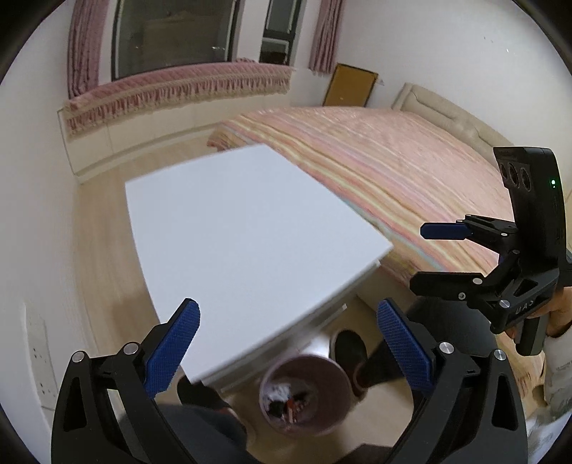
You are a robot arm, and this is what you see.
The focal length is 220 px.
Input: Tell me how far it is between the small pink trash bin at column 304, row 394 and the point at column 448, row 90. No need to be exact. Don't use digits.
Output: Two thousand eight hundred nine millimetres
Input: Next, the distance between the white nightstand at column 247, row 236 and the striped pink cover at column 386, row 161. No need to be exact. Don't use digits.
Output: Seven hundred two millimetres
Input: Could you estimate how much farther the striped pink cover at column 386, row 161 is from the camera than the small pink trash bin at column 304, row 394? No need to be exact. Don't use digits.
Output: Two hundred eighteen millimetres
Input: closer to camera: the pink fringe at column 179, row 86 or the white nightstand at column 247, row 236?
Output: The white nightstand
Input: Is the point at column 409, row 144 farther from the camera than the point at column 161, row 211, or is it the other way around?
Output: The point at column 409, row 144
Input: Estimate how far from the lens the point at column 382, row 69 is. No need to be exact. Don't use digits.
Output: One thousand eight hundred sixty millimetres
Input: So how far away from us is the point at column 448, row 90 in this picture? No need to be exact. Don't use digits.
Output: One thousand four hundred forty-one millimetres
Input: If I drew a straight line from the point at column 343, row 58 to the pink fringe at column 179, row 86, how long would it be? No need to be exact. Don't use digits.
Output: Two thousand two hundred seventy-four millimetres
